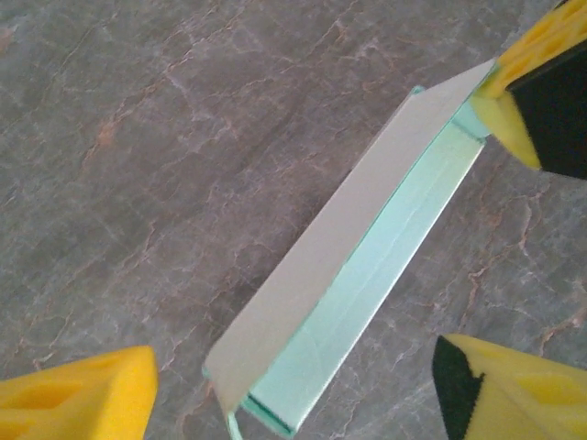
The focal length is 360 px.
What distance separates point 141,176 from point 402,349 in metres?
0.212

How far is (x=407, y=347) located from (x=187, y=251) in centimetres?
16.1

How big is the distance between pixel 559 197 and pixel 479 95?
0.204 meters

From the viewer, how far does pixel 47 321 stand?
0.222 metres

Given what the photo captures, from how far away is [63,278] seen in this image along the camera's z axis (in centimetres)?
22.8

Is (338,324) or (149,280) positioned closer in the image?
(338,324)

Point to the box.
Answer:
[348,266]

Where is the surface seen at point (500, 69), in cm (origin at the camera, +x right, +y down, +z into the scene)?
(7.8, -5.6, 13.1)

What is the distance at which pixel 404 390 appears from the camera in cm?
23.7

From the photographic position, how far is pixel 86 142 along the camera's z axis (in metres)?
0.247

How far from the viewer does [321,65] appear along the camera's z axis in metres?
0.277

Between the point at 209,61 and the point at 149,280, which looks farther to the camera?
the point at 209,61

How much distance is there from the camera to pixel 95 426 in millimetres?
66

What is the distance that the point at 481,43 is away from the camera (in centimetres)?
29.7

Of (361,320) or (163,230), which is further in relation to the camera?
(163,230)

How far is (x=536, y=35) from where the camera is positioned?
0.417ft

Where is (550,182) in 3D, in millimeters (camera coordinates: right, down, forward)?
(204, -30, 278)

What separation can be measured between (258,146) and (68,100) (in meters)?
0.137
